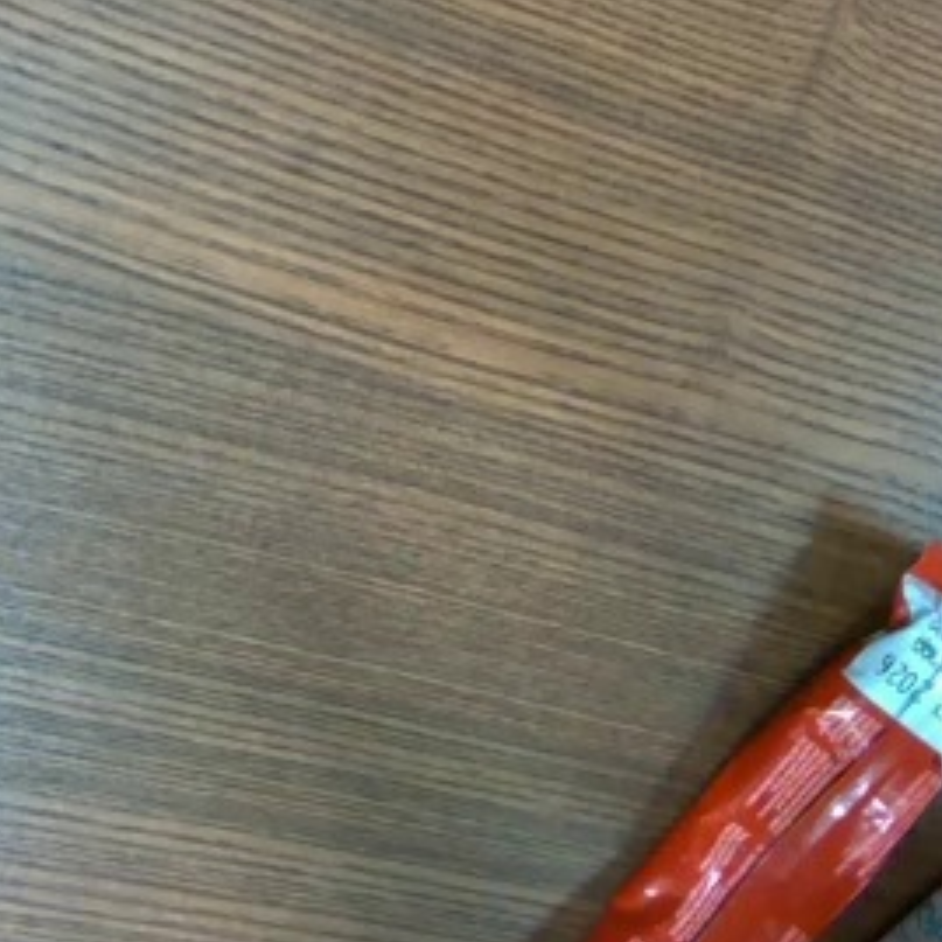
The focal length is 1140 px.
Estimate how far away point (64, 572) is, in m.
0.18
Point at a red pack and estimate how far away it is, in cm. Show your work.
Position in the image: (761, 866)
Edges: (731, 760), (870, 877)
Span in pixels = √((870 − 731)² + (877 − 760)²) = 182 px
Physical span ≈ 3.1 cm
Distance = focal length × physical span / span in pixels = 1140 × 3.1 / 182 = 19.4 cm
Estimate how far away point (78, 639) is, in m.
0.19
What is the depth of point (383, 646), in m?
0.20
